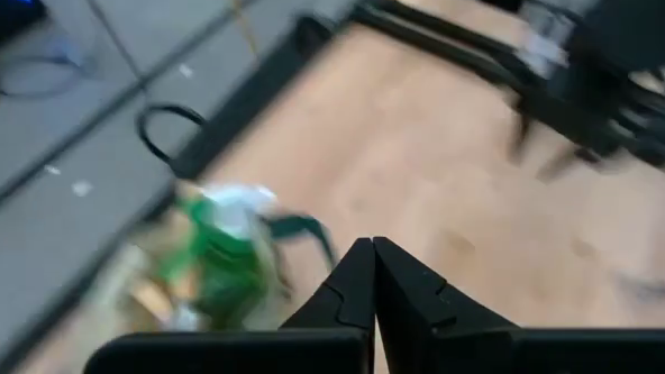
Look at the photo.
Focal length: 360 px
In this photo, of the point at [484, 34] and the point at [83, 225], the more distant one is the point at [83, 225].
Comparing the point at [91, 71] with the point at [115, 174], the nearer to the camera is the point at [115, 174].
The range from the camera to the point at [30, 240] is 1.33 metres.
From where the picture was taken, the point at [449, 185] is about 0.49 metres away.
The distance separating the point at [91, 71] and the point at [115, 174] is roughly 0.66 metres.
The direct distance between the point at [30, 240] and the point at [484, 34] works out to 1.61 metres.
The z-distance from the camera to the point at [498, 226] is 0.46 metres.
